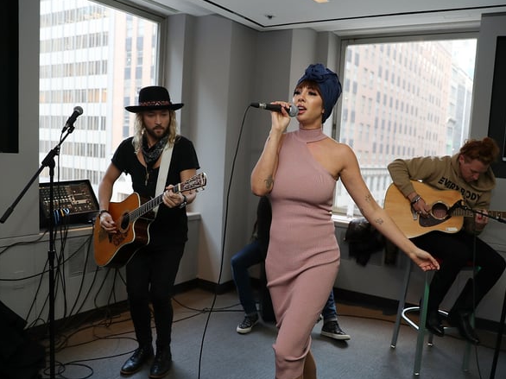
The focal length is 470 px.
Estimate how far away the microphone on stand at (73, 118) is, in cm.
219.5
